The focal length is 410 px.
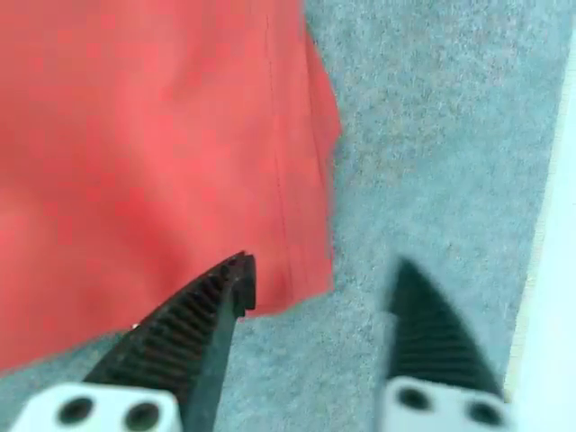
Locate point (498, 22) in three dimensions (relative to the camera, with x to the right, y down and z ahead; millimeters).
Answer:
(130, -114, 248)

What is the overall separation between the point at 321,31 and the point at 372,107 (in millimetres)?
49

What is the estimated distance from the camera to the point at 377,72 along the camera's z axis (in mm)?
224

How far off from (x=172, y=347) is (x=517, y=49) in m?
0.272

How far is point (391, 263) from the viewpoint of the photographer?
24.8cm

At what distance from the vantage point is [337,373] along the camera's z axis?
9.68 inches

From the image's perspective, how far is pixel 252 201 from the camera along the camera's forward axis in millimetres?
188

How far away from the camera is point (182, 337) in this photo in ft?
0.311

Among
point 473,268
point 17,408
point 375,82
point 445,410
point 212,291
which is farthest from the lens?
point 473,268

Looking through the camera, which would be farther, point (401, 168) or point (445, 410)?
point (401, 168)

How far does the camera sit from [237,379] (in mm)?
222

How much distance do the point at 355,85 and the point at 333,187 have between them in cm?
5.6

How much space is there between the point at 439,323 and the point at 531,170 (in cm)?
22.3

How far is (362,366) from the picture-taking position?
0.252m

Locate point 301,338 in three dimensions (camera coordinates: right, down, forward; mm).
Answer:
(10, 73, 233)

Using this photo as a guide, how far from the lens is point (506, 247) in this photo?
279 mm

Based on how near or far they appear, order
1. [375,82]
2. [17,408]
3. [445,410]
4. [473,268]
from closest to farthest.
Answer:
[445,410], [17,408], [375,82], [473,268]

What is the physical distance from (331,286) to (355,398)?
7.7 cm

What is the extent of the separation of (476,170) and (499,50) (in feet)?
0.242

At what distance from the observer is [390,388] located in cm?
7.7

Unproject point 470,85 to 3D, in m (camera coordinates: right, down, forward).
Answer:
(0.112, -0.076, 0.248)

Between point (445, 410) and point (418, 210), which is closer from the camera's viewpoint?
point (445, 410)
